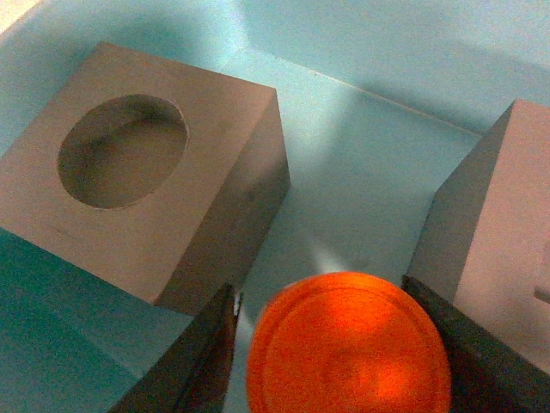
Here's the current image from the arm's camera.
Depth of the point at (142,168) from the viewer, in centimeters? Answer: 13.6
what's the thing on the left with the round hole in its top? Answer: a brownish-grey block
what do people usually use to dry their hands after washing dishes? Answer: a kitchen towel
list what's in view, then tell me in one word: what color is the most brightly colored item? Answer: Orange
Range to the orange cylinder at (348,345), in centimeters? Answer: 7.8
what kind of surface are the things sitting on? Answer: They're on a smooth, pale blue-green surface that looks like the inside of a bin or tray.
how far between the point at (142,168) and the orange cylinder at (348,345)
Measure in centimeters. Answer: 10.2
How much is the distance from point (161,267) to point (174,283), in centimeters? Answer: 0.7
